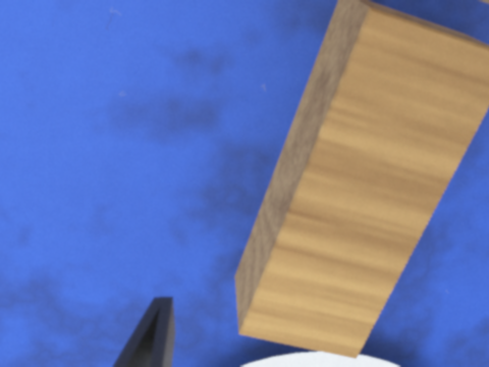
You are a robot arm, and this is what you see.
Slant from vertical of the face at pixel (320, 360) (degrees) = 64
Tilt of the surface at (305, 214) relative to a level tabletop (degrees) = 0
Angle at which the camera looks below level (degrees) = 64
